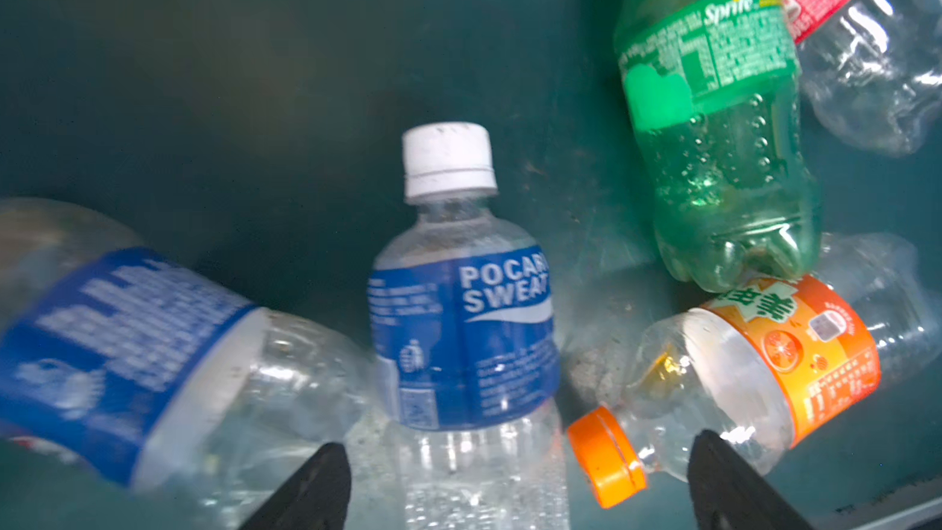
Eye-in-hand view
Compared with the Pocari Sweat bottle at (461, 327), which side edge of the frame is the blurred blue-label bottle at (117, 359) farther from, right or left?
right
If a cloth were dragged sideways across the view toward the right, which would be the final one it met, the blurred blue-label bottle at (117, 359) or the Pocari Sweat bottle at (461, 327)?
the Pocari Sweat bottle
